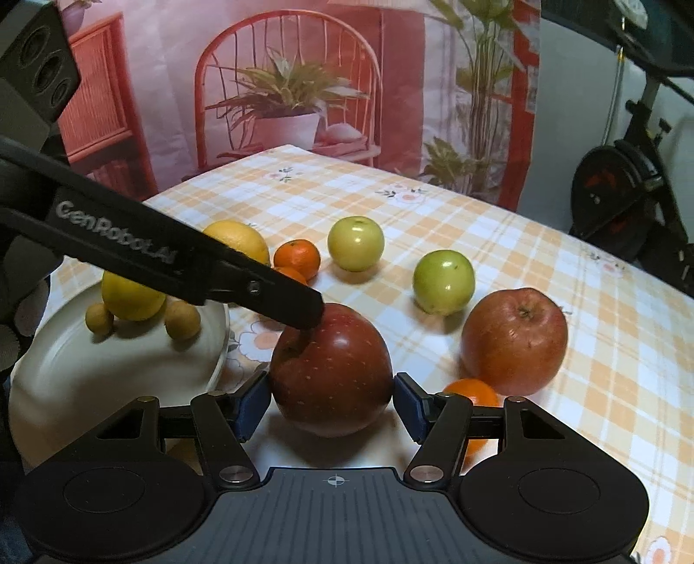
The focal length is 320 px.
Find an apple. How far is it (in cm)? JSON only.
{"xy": [331, 372], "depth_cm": 11.5}
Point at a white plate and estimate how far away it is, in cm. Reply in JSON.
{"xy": [73, 378], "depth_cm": 18.7}
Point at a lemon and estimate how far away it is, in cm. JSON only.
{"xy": [126, 298], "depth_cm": 20.2}
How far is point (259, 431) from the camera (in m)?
0.170
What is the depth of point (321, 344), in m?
0.119
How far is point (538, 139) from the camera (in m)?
1.029
